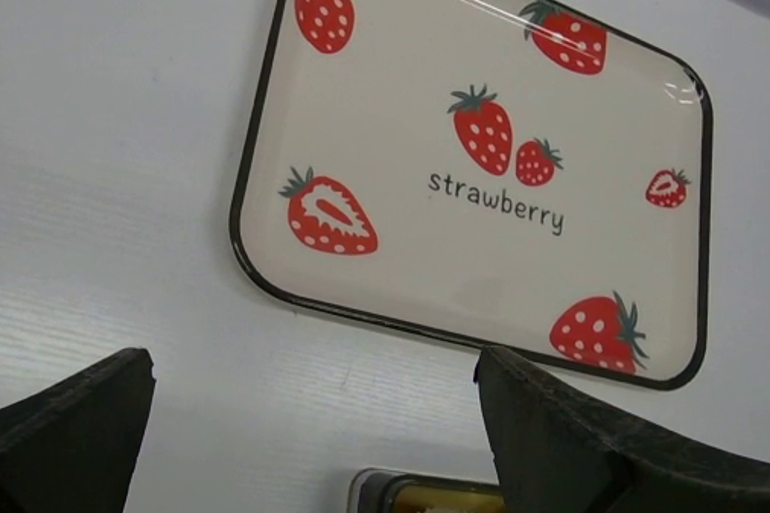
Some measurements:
* **lens-to-white strawberry-printed tray located at (477, 166) distance:** 40 cm
* **length estimate for the printed strawberry located at (327, 219):** 7 cm
